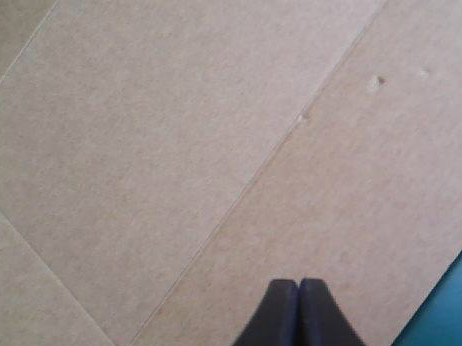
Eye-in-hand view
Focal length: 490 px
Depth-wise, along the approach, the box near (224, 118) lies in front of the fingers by 15.5 cm.
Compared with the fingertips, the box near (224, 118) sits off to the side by 3.8 cm left.
